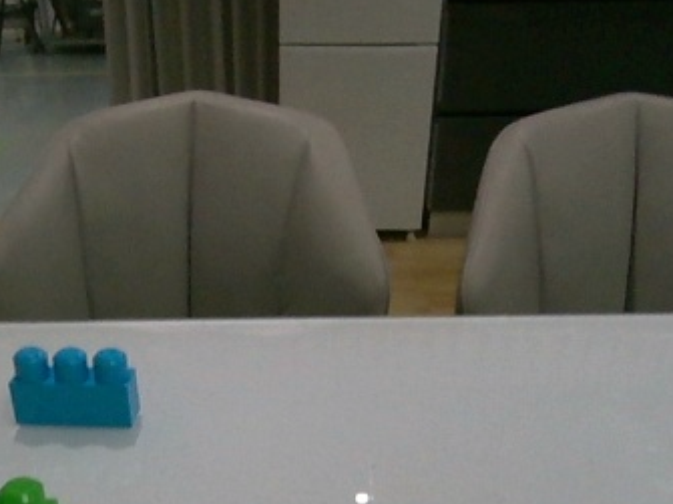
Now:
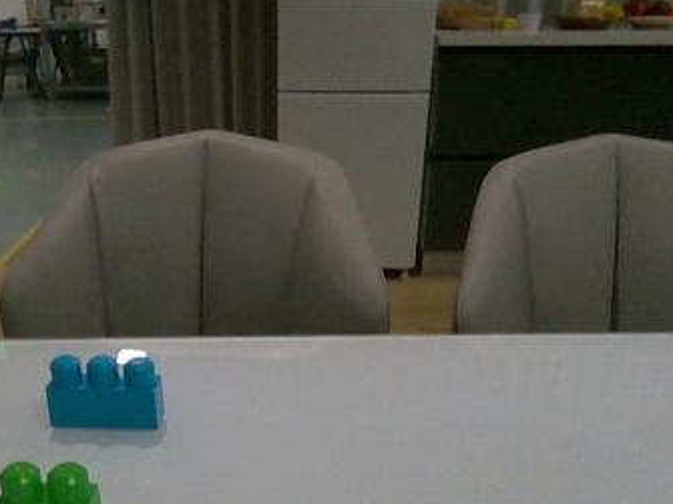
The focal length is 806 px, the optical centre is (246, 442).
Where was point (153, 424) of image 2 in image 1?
[127, 422]
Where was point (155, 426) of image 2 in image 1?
[129, 425]
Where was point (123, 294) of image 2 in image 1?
[106, 270]
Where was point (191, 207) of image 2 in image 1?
[177, 177]
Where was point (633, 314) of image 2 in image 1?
[651, 289]
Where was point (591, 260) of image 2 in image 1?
[608, 231]
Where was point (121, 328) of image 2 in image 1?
[104, 308]
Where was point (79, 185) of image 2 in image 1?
[57, 153]
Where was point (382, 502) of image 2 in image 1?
out of view
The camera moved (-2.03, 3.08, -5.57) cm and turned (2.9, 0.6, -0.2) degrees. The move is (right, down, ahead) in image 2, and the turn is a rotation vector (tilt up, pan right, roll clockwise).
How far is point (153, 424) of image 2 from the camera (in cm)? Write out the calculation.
In image 1: (127, 422)
Lens distortion: small
With the camera's turn undone = (127, 422) rotated by (-2.9, -0.6, 0.2) degrees = (118, 462)
Parallax in y = 462 - 424 = 38 px
Pixels from centre = 462 - 442 = 20 px
Depth = (focal length · move down - pixels from centre · move ahead) / parallax = (806 · 3.08 - 20 · (-5.57)) / 38 = (2482.48 - (-111.4)) / 38 = 2593.88 / 38 = 68.3 cm
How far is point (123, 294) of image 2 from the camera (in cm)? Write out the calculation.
In image 1: (106, 270)
Lens distortion: small
With the camera's turn undone = (106, 270) rotated by (-2.9, -0.6, 0.2) degrees = (99, 311)
Parallax in x = 99 - 123 = -24 px
Pixels from centre = 99 - 246 = -147 px
Depth = (focal length · move right - pixels from centre · move ahead) / parallax = (806 · (-2.03) - (-147) · (-5.57)) / (-24) = (-1636.18 - 818.79) / (-24) = -2454.97 / (-24) = 102.3 cm
